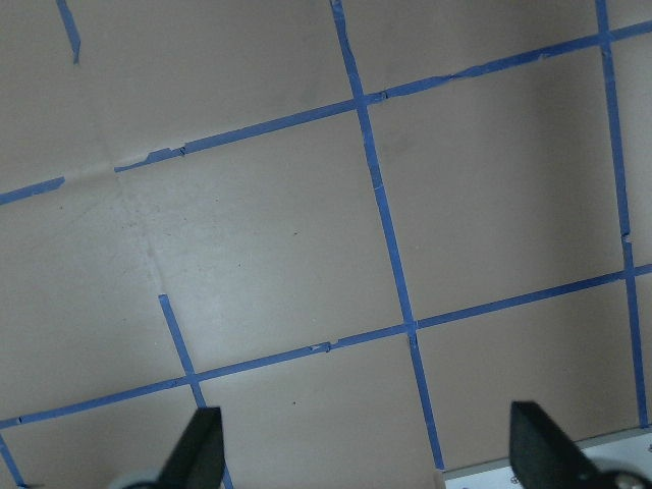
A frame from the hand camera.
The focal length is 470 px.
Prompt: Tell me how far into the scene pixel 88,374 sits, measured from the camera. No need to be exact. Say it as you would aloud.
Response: fifty-two centimetres

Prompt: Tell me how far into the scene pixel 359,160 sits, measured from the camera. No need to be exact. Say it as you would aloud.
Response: forty-seven centimetres

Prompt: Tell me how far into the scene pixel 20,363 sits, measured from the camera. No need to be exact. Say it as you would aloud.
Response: fifty-two centimetres

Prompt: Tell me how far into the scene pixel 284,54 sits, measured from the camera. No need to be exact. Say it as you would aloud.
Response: forty-four centimetres

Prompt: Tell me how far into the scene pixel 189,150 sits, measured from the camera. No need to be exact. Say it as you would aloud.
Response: forty-six centimetres

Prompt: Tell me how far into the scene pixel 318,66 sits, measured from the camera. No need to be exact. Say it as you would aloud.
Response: forty-five centimetres

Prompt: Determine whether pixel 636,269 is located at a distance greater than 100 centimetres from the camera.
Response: no

